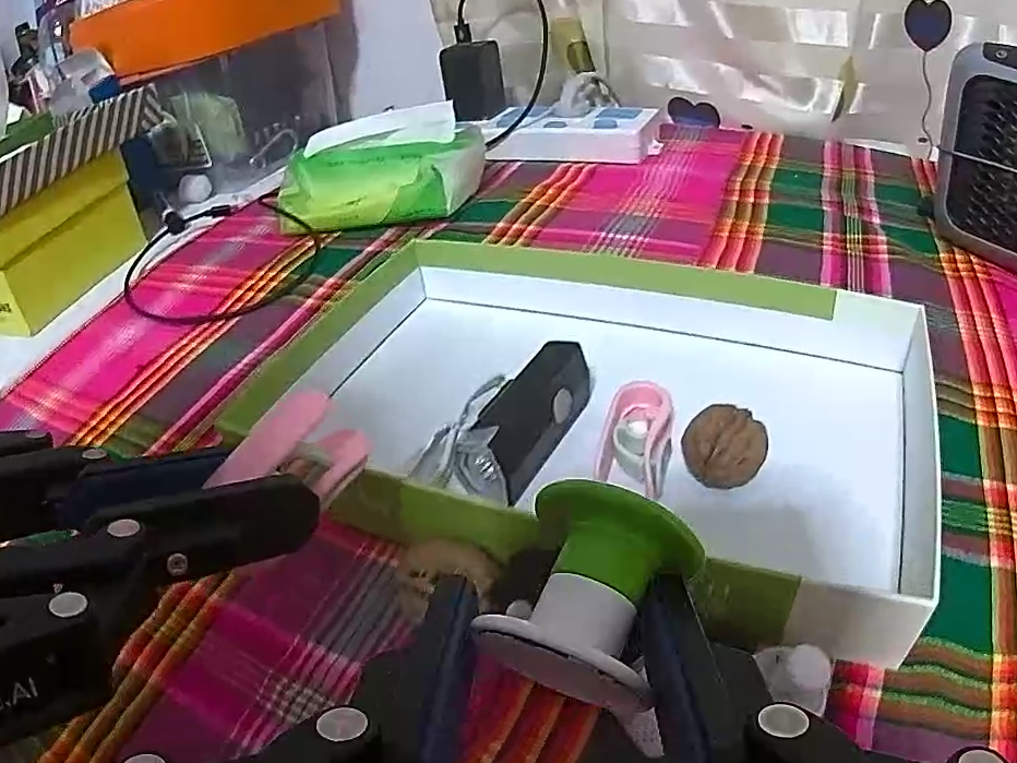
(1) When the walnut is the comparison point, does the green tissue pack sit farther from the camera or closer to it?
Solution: farther
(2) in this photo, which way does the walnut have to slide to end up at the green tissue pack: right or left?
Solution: left
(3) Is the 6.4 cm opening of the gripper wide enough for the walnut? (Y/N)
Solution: Y
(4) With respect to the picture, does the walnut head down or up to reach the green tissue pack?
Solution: up
